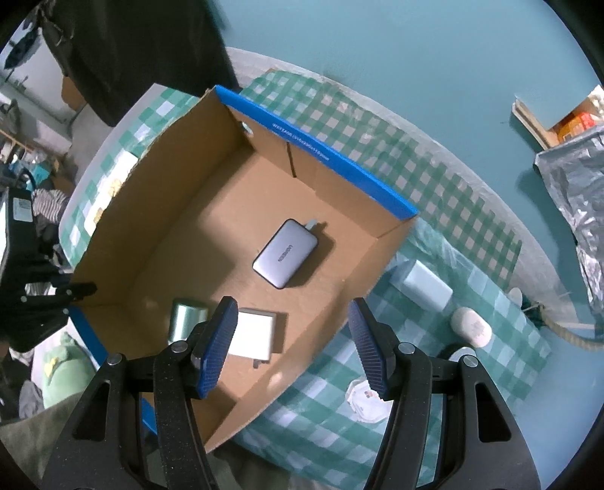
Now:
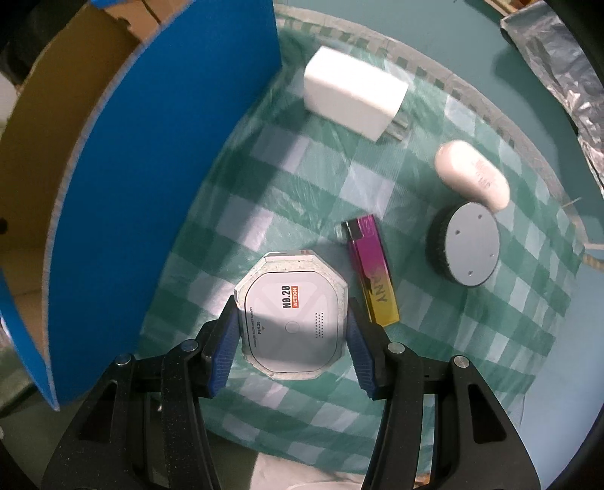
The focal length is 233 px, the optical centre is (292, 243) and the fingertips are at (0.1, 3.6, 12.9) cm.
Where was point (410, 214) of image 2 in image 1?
[429, 349]
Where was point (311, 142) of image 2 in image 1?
[387, 304]
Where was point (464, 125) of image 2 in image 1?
[478, 287]
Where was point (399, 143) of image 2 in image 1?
[435, 310]
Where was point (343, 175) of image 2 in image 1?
[400, 326]
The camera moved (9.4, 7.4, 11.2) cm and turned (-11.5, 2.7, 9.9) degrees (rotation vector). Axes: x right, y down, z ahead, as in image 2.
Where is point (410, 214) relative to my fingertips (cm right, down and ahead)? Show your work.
Match in image 1: (429, 349)
Lens distortion: too large to triangulate
Depth by eye ≈ 15.3 cm
Right of the camera ≈ 8.5 cm
Down from the camera ≈ -2.1 cm
From the fingertips = (right, down, depth) - fingertips = (8.5, -2.1, 15.3) - (0.1, 3.6, 12.9) = (8.4, -5.7, 2.4) cm
Would the fingertips close on that exact spot? no
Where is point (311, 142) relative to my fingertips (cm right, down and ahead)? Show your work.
Match in image 1: (387, 304)
Lens distortion: too large to triangulate
Depth by eye ≈ 15.5 cm
Right of the camera ≈ 1.3 cm
Down from the camera ≈ -7.3 cm
From the fingertips = (right, down, depth) - fingertips = (1.3, -7.3, 15.5) - (0.1, 3.6, 12.9) = (1.2, -10.9, 2.6) cm
Would the fingertips close on that exact spot? no
